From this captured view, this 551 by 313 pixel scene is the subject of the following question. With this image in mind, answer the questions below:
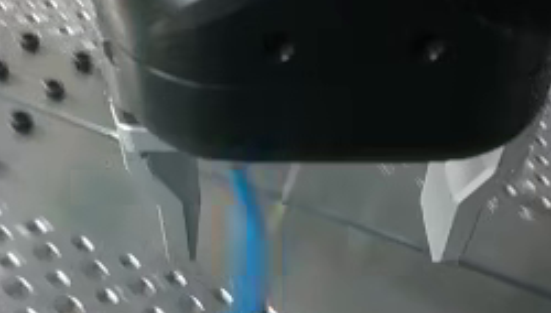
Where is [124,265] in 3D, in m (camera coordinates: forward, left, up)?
(0.265, 0.061, -0.044)

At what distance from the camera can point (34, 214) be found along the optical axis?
273mm

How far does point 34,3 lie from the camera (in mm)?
392

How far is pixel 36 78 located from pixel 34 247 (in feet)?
0.371

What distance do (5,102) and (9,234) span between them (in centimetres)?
8.5

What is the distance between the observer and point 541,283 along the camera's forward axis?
32.0 centimetres

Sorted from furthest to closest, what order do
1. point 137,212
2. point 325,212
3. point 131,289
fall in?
point 325,212 > point 137,212 > point 131,289

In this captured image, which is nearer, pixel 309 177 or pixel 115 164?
pixel 115 164

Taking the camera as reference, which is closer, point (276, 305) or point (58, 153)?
point (276, 305)

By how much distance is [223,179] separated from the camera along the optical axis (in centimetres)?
32.0

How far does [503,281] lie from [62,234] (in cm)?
20.1

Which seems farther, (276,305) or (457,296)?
(457,296)

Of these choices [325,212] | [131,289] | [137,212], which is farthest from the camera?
[325,212]

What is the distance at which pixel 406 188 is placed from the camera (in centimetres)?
35.0

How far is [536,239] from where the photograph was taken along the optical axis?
0.345 m

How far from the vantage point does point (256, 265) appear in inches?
11.18

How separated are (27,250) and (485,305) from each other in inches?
7.81

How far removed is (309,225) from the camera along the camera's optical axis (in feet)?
1.018

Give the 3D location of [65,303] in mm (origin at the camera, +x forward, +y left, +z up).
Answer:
(244, 78, -54)

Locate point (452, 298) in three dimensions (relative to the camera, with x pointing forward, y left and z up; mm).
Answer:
(298, -79, -64)

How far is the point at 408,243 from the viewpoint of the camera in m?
0.319

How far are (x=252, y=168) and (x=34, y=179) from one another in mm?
102

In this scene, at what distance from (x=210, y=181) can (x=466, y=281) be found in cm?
12.8
